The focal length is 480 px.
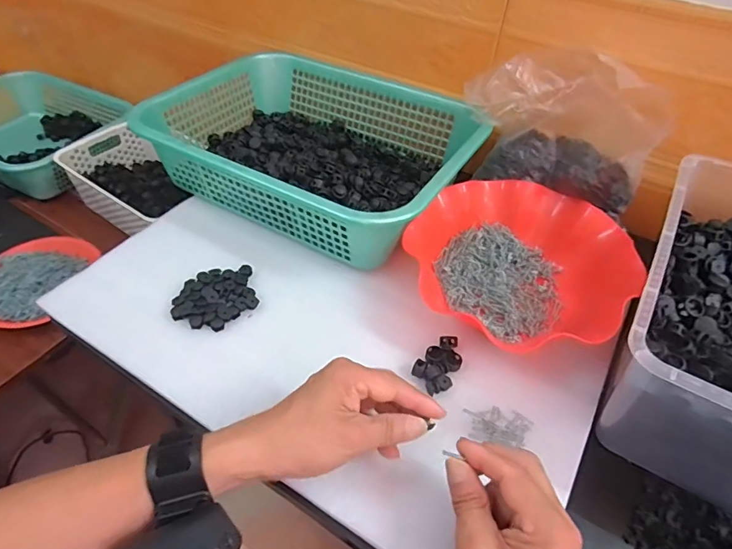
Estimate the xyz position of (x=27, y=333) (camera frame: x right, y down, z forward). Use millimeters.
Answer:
(-518, 91, 714)

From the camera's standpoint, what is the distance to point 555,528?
0.928 ft

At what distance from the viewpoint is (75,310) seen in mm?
483

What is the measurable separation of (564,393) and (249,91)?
604 mm

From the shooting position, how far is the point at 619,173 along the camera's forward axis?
513mm

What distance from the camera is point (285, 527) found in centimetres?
44.3

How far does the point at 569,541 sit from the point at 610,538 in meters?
0.120

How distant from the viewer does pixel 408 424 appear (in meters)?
0.354

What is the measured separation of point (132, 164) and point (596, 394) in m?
0.935

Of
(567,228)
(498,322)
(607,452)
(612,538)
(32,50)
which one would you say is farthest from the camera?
(32,50)

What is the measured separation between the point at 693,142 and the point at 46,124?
1.288m

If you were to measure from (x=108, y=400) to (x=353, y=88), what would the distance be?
967 mm

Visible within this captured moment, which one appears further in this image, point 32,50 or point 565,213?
point 32,50

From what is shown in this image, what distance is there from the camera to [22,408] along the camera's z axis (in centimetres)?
126.4

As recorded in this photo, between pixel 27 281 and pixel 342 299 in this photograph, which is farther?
pixel 27 281

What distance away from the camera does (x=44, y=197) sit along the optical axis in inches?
36.45

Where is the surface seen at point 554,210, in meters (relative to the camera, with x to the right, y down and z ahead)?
(0.211, -0.072, 0.547)

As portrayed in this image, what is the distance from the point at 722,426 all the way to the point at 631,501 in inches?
4.24

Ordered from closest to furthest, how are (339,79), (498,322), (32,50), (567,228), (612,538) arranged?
(612,538)
(498,322)
(567,228)
(339,79)
(32,50)

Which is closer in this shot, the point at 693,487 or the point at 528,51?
the point at 693,487

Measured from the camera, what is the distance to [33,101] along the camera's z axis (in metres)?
1.129

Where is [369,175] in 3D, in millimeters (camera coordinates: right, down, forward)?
(4, -124, 605)

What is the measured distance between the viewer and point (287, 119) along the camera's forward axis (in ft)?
2.415
